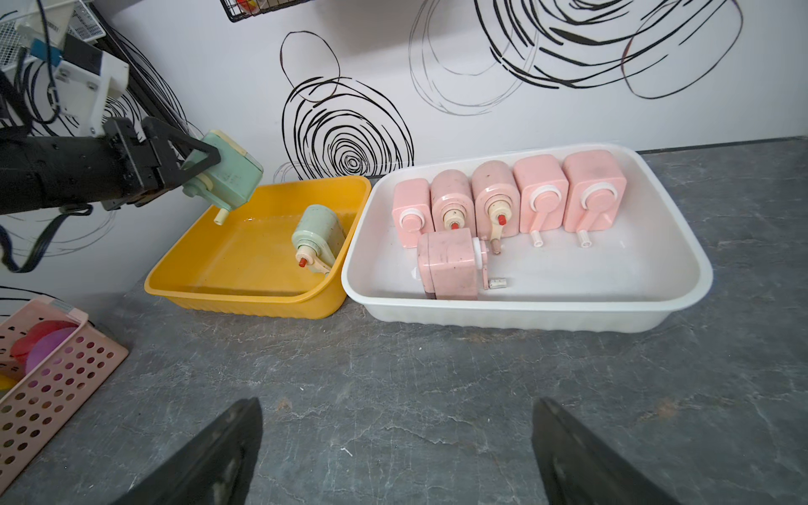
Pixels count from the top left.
For the pink sharpener at pixel (596, 177), give the up-or-down offset from the gripper's boresight in the wrist image. Give it in millimetres. Answer in JSON. Positive means down.
=> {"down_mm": -14}
How far to the left or right of where the gripper is pointing is the pink sharpener at pixel (596, 177) in millimetres? Answer in JSON. Positive means right.
=> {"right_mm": 228}
Compute the distance along the gripper's forward axis from the finger tips to the pink sharpener at pixel (596, 177). Give it in millimetres. Answer in JSON.
=> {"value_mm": 264}
